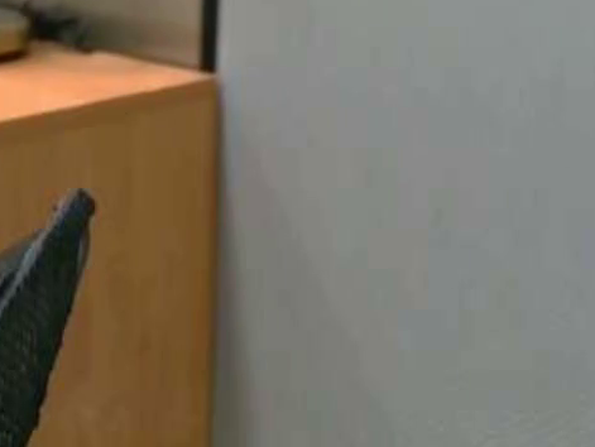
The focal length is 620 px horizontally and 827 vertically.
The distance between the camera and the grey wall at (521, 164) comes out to 51 cm.
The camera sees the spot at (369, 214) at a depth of 58 cm.
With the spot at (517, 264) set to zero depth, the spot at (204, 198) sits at 13 cm.
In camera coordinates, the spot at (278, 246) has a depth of 64 cm.
